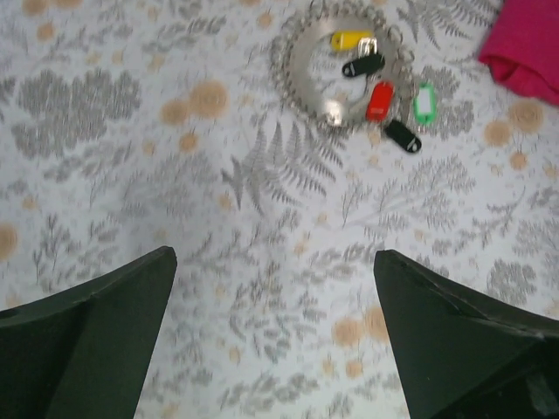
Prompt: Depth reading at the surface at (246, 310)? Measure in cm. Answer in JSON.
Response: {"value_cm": 36.1}

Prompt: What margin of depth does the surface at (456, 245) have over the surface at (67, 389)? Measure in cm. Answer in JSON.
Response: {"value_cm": 29.5}

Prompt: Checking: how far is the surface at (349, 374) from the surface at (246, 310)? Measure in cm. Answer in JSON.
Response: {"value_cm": 12.7}

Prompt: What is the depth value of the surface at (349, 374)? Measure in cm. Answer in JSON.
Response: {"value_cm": 35.4}

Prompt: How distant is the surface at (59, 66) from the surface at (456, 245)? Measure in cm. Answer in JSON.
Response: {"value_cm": 49.8}

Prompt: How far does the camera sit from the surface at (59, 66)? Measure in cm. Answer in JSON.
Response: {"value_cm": 39.4}

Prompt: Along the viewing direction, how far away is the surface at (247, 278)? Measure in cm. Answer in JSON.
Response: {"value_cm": 36.5}

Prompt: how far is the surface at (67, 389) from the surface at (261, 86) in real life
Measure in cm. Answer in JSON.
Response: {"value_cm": 36.8}

